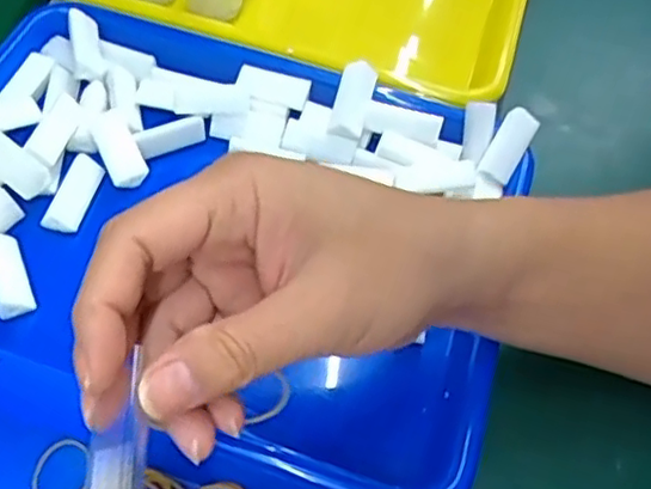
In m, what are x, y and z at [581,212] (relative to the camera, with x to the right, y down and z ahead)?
(0.112, -0.014, 0.323)

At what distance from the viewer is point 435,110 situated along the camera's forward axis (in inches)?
17.59

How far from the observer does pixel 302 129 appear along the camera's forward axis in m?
0.444

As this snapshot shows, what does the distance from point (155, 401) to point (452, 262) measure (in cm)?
11.9

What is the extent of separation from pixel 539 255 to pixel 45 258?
25.7 centimetres

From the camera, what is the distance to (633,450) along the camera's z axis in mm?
370

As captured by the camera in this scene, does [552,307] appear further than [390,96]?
No

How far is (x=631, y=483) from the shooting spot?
367mm

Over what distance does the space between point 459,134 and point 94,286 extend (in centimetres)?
28.3

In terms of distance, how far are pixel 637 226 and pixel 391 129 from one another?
0.159 m

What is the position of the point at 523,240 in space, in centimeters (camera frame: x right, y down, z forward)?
(8.0, -0.1, 29.8)

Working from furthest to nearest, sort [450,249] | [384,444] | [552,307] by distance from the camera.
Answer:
[384,444] > [552,307] > [450,249]

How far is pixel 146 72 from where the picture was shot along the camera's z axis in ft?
1.505

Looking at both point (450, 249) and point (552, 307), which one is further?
point (552, 307)

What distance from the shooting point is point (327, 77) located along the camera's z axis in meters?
0.454

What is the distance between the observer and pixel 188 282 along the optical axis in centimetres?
27.1

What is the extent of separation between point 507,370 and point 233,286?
17.2 centimetres

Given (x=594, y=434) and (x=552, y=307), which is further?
(x=594, y=434)

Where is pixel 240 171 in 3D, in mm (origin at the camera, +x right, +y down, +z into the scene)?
(-29, -25, 250)

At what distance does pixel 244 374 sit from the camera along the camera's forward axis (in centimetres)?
23.7

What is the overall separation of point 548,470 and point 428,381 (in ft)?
0.242

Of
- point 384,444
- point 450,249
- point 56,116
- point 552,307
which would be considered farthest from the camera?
point 56,116

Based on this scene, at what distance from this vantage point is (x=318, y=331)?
0.799ft
